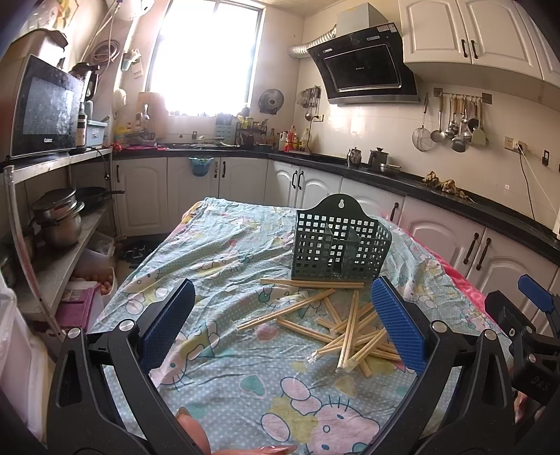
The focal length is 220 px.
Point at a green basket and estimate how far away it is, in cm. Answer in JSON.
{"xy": [339, 244], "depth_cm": 36.2}
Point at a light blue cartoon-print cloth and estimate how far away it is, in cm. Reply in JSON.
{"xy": [251, 387], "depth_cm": 18.6}
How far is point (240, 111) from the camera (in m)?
2.048
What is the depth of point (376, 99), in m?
1.330
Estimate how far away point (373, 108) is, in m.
1.441
